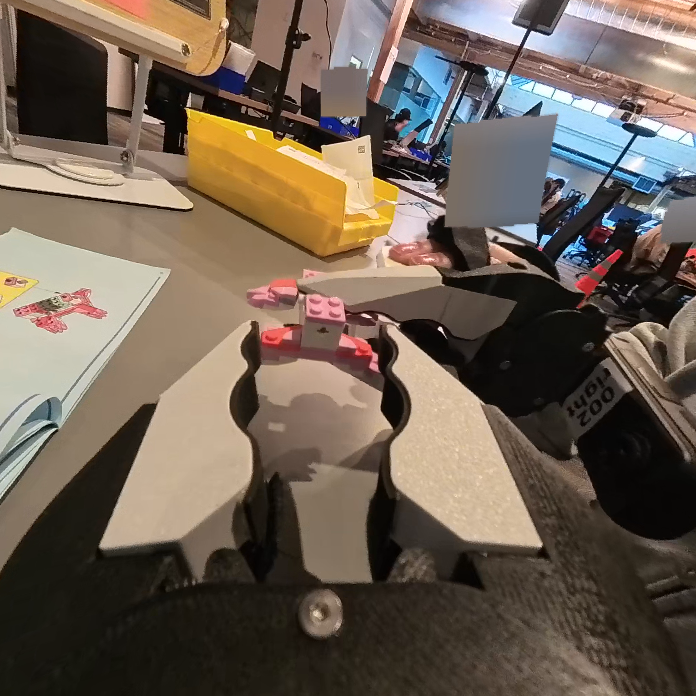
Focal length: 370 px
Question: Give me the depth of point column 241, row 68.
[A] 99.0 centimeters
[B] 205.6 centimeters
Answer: B

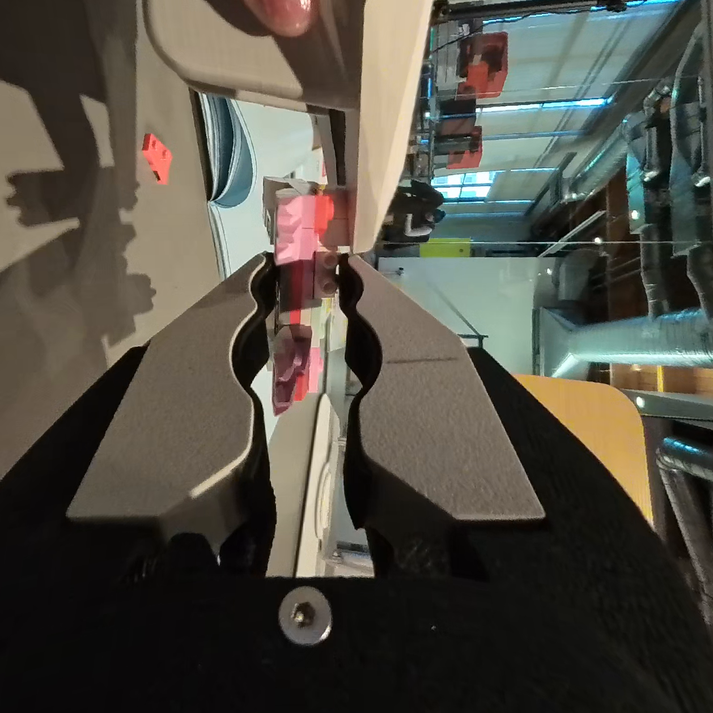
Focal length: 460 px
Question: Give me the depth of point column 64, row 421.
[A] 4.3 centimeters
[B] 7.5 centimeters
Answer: B

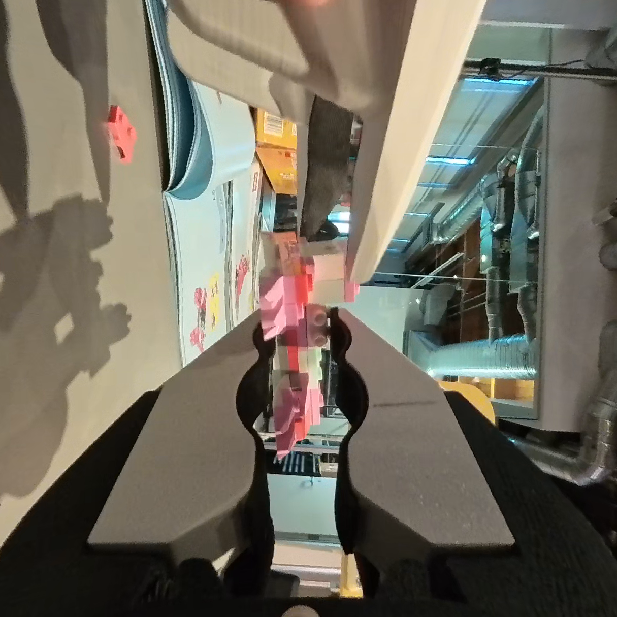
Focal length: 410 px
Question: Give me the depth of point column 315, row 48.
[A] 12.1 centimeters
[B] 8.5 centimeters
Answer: B

